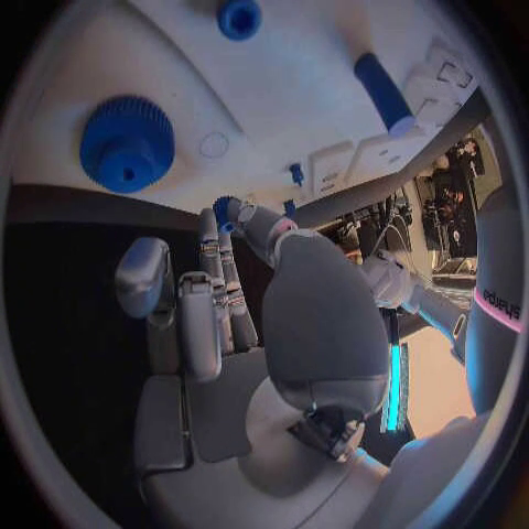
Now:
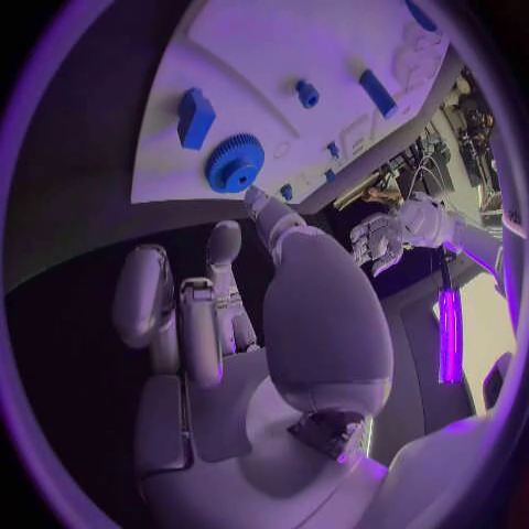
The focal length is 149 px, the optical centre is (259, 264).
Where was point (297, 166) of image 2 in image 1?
[243, 181]
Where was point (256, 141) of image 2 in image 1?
[161, 116]
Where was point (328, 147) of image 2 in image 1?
[291, 168]
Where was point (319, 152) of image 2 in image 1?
[276, 172]
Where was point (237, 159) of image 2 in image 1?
[124, 136]
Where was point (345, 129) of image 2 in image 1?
[317, 152]
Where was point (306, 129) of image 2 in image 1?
[258, 126]
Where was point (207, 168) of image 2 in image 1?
[89, 146]
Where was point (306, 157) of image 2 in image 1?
[258, 172]
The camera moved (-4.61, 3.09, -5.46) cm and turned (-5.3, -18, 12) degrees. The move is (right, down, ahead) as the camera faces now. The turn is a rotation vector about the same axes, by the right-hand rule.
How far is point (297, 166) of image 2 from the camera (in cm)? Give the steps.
In image 1: (243, 181)
Lens distortion: too large to triangulate
Depth ≈ 21.7 cm
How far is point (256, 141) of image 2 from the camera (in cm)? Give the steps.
In image 1: (161, 116)
Lens distortion: too large to triangulate
Depth ≈ 12.2 cm
